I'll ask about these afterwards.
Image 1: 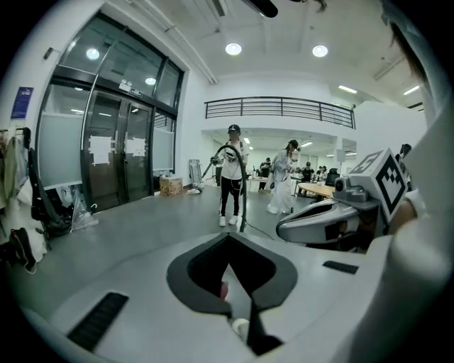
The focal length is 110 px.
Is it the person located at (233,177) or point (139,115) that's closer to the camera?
The person located at (233,177).
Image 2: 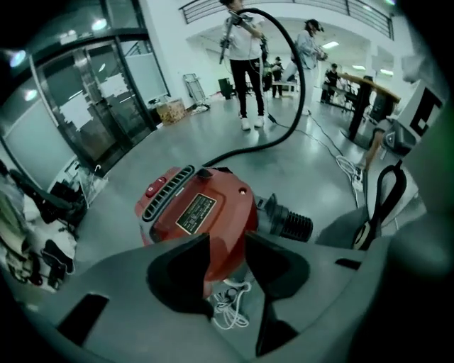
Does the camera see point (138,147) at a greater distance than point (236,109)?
No.
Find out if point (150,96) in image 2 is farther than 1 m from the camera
Yes.
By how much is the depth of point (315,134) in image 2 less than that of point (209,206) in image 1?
1.37 m.
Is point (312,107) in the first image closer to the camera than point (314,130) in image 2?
No.
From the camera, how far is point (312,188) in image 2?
0.60 m.
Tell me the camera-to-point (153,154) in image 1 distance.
2.61 m.
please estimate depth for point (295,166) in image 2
0.74 m.
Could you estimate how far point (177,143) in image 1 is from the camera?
3.17 m.
